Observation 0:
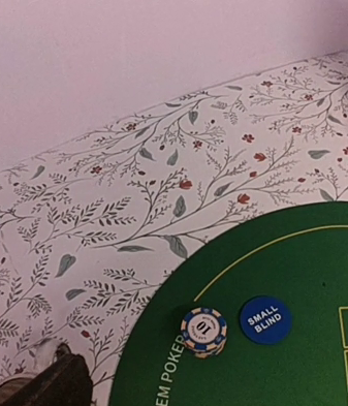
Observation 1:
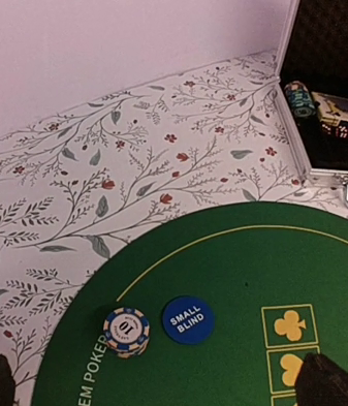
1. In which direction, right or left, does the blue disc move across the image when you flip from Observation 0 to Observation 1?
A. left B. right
A.
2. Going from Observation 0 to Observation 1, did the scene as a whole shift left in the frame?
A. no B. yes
B.
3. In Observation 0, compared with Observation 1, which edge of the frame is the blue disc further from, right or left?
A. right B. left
B.
